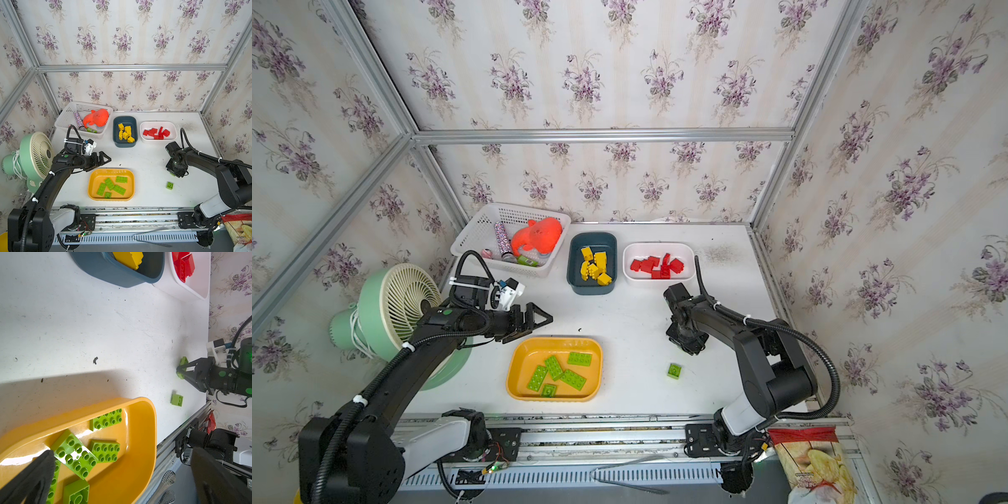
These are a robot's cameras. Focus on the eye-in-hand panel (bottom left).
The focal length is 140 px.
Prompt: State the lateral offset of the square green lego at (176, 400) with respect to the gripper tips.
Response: 6.1 inches right

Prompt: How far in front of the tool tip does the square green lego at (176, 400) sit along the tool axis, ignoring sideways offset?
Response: about 11.3 inches

